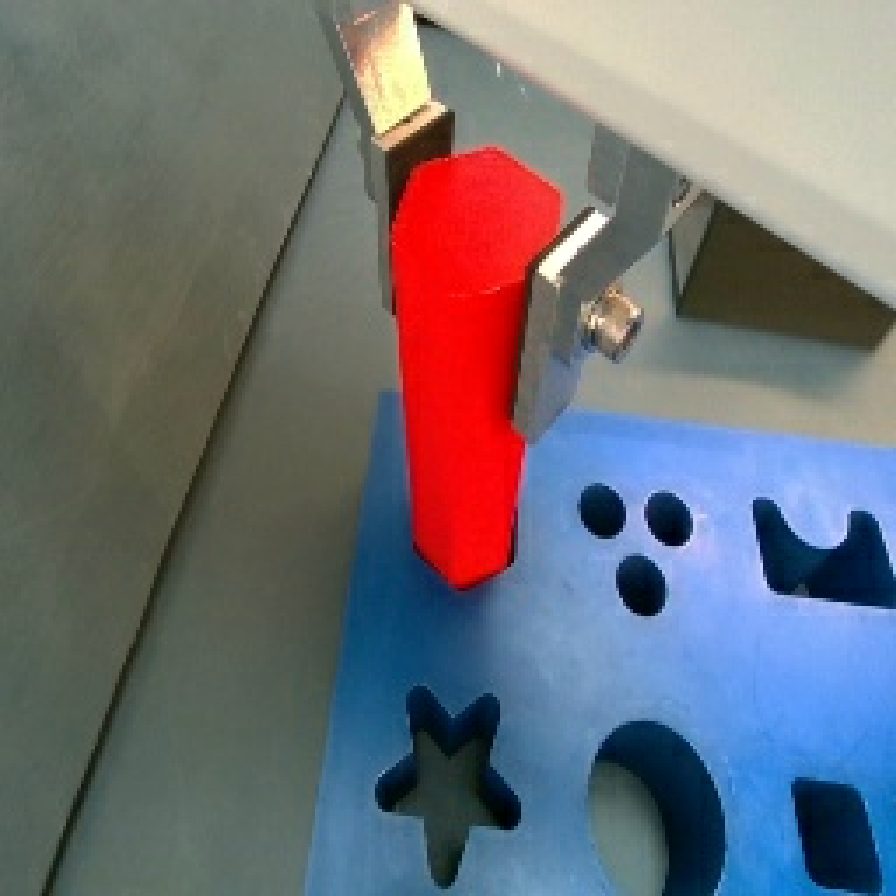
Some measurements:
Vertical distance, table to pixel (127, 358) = 4.5 cm.
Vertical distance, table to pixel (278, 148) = 2.7 cm.
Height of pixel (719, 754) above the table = 5.4 cm.
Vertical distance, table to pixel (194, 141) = 5.9 cm.
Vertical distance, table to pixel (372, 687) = 5.2 cm.
